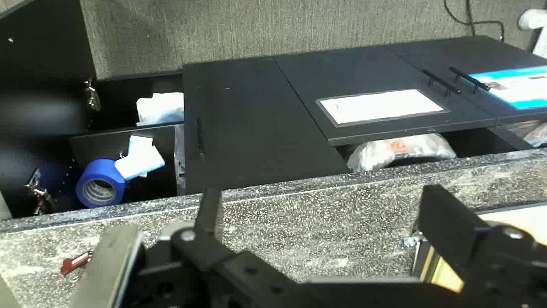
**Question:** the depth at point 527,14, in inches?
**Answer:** It's roughly 57.2 in from the lens.

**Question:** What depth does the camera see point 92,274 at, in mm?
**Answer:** Approximately 95 mm.

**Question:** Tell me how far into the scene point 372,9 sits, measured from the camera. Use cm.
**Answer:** Its depth is about 133.7 cm.

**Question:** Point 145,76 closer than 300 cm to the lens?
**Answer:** yes

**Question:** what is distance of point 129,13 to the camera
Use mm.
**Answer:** 1182 mm or so.

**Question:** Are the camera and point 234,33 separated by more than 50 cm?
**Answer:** yes

